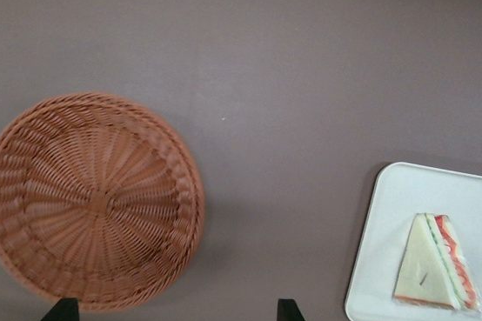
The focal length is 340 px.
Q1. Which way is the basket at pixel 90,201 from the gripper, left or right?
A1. Left

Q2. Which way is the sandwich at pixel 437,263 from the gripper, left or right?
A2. Right

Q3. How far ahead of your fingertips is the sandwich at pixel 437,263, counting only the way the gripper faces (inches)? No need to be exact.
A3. 11 in

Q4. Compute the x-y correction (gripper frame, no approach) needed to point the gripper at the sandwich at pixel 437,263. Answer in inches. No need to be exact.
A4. Right 13 in, down 4 in

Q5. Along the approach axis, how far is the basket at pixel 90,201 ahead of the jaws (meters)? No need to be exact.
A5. 0.32 m

